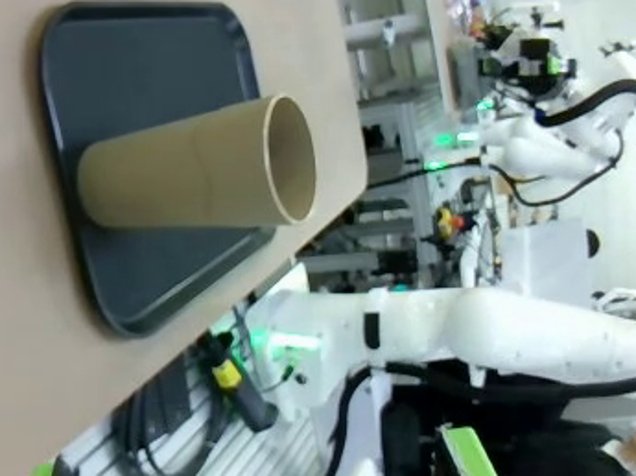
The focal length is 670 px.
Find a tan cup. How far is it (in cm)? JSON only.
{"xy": [231, 166], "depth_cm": 40.6}
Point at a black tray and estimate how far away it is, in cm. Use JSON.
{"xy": [129, 69], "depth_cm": 55.1}
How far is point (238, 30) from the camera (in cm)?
71.5
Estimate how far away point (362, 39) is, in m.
2.330
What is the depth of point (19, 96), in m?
0.440
